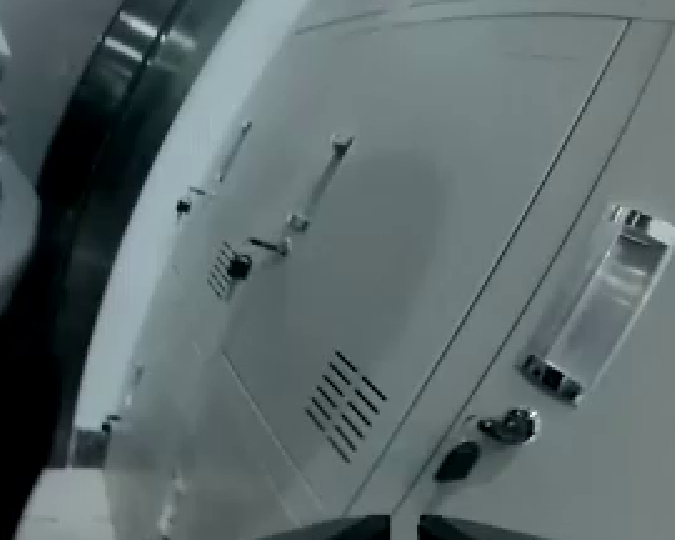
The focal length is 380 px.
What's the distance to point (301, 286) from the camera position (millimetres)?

348mm.

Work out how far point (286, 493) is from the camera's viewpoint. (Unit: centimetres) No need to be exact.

28cm.

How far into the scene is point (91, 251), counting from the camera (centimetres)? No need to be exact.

59cm.

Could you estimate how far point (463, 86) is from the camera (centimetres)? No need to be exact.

29cm.

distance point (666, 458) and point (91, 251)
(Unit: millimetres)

739mm.

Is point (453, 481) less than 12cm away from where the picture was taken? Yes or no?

No.

